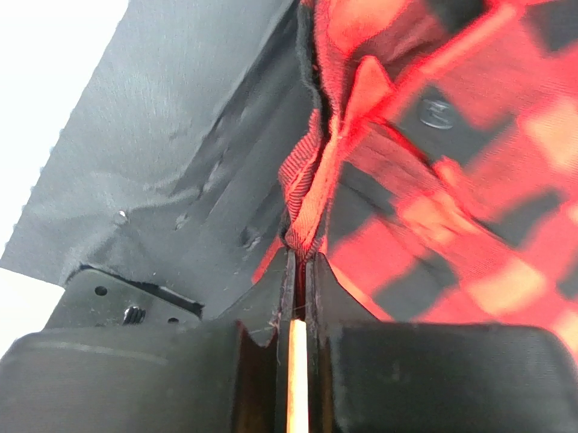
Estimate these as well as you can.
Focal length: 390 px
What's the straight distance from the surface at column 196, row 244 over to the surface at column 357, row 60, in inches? 4.7
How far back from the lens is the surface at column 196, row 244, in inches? 8.1
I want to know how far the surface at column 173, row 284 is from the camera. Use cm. 21.5
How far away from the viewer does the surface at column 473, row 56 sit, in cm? 17.0
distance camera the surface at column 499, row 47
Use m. 0.171
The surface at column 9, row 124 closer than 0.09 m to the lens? No
